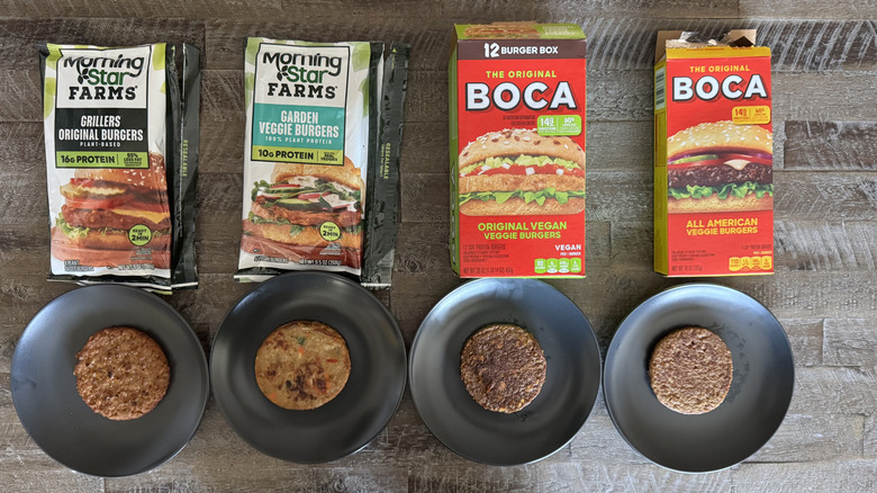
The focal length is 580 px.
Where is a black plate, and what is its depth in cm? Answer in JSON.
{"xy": [72, 413], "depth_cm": 57.9}
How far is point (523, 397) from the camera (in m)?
0.579
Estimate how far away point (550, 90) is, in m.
0.510
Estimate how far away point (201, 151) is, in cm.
58.9
